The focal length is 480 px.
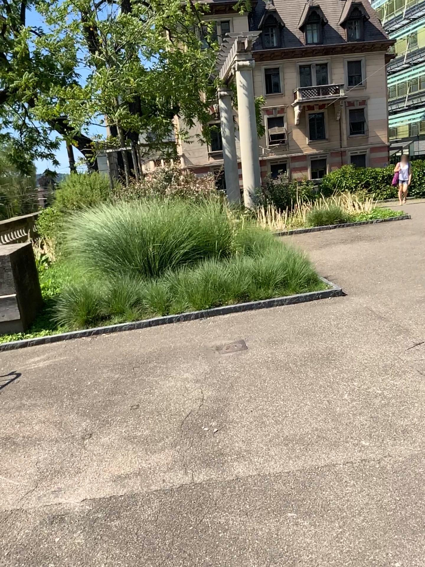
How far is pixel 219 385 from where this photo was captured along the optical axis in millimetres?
3486

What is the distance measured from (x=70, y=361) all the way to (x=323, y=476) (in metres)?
2.81

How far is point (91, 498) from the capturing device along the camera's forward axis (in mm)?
2410

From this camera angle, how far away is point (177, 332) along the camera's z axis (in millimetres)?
4961

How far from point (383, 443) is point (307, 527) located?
2.36 ft

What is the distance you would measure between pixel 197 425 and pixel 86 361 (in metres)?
1.77

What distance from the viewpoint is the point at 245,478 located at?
2.38 metres

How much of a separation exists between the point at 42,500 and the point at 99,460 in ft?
1.24

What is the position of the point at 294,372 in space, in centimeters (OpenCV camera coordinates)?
(62, 70, 353)

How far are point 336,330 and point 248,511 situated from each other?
7.93 feet

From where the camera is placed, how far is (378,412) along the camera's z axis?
9.16 ft

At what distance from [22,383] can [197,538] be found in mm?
2530

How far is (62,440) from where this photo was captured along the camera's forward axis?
3.01 m

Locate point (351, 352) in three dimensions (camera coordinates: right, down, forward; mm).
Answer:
(1106, 589, 3742)

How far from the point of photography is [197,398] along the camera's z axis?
3.32 m

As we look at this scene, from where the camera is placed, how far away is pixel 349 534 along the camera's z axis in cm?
193

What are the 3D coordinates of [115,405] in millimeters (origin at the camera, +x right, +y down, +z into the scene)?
(-689, 914, 3395)

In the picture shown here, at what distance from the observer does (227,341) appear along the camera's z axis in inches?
174
